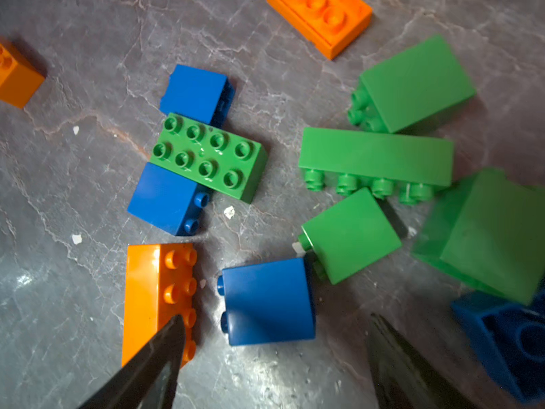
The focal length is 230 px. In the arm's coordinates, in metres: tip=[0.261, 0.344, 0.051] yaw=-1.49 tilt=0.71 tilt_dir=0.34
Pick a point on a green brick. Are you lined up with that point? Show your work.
Green brick: pixel (208, 155)
Spot straight below the gripper: (272, 325)
Offset right in the picture ≈ -0.038 m
Offset up in the picture ≈ 0.080 m
Picture right, in the arm's axes = (cos(yaw), sin(yaw)) = (cos(-1.49), sin(-1.49)) = (0.081, -0.997)
Picture up, in the arm's axes = (-sin(yaw), cos(yaw)) = (0.997, 0.081)
Move = offset right × picture right + offset up × picture up = -0.038 × (0.081, -0.997) + 0.080 × (0.997, 0.081) = (0.077, 0.044) m
Target = tip + move = (0.261, 0.344) + (0.077, 0.044) = (0.338, 0.388) m
Length of the move = √(0.077² + 0.044²) = 0.089 m
Lined up (within 0.02 m)? 0.089 ≥ 0.02, so no
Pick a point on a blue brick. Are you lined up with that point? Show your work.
Blue brick: pixel (170, 199)
Spot straight below the gripper: (272, 325)
Offset right in the picture ≈ -0.064 m
Offset up in the picture ≈ 0.058 m
Picture right, in the arm's axes = (cos(yaw), sin(yaw)) = (cos(-1.49), sin(-1.49)) = (0.081, -0.997)
Picture up, in the arm's axes = (-sin(yaw), cos(yaw)) = (0.997, 0.081)
Move = offset right × picture right + offset up × picture up = -0.064 × (0.081, -0.997) + 0.058 × (0.997, 0.081) = (0.053, 0.069) m
Target = tip + move = (0.261, 0.344) + (0.053, 0.069) = (0.314, 0.413) m
Length of the move = √(0.053² + 0.069²) = 0.087 m
Lined up (within 0.02 m)? 0.087 ≥ 0.02, so no
